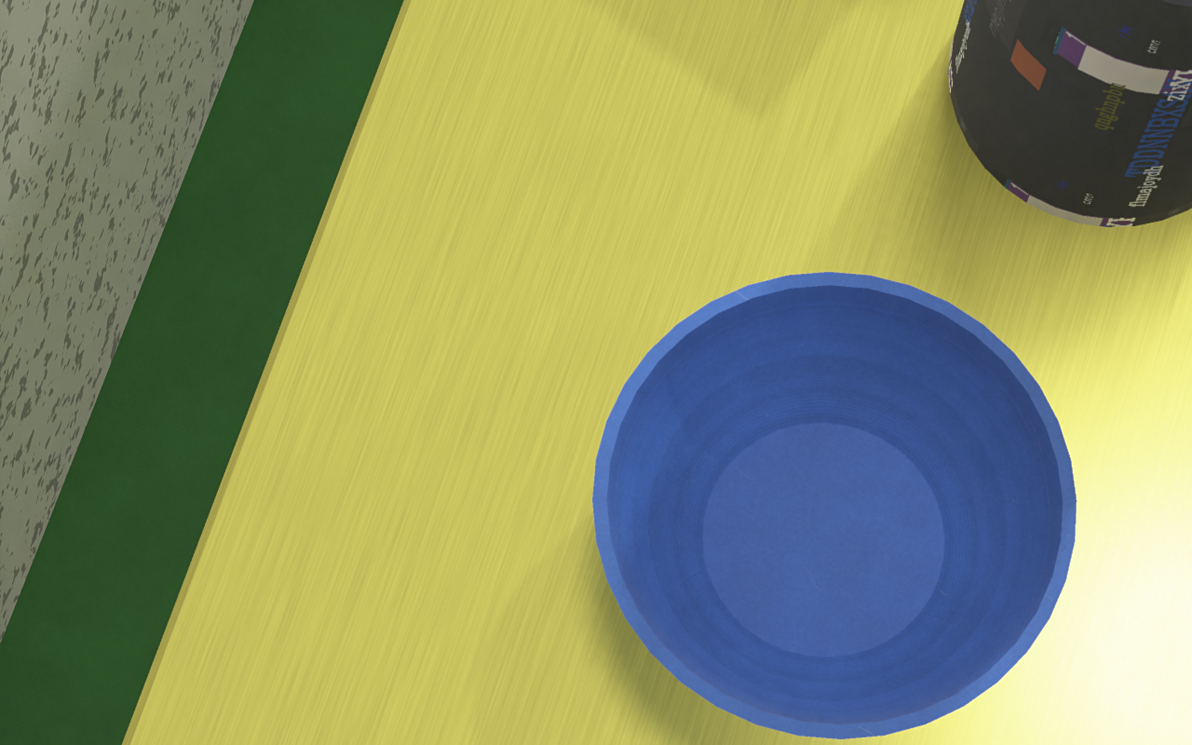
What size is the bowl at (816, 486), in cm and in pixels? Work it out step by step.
Physical size ≈ 9.9 cm
Endpoints: (665, 335), (1004, 675)
Size in the image = √((1004 − 665)² + (675 − 335)²) = 480 px
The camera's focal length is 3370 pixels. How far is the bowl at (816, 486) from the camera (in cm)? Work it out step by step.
Depth = focal length × physical size ÷ size in the image = 3370 × 9.9 ÷ 480 = 69.5 cm
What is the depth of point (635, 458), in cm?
70.9
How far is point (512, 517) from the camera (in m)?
0.73
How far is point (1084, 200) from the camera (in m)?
0.73
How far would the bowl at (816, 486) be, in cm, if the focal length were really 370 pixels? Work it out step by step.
Depth = focal length × physical size ÷ size in the image = 370 × 9.9 ÷ 480 = 7.6 cm
